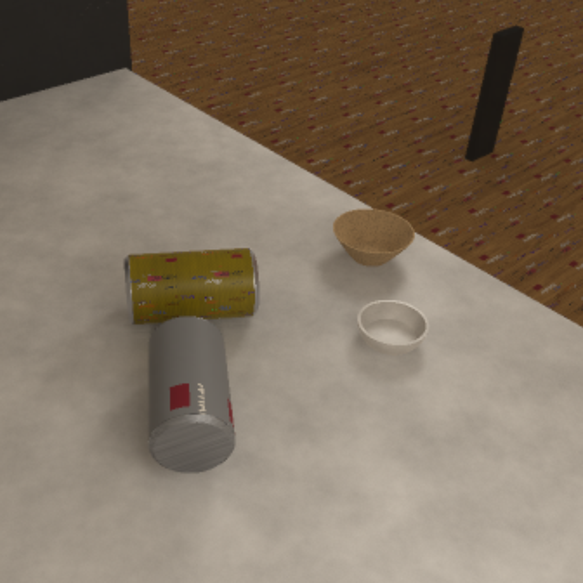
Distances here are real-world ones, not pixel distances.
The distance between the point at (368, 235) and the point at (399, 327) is 15.2 centimeters.
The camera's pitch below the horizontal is 37°.
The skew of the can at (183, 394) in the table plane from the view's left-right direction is 82°.
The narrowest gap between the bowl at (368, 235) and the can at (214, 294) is 10.5 centimeters.
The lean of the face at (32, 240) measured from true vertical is 90°.
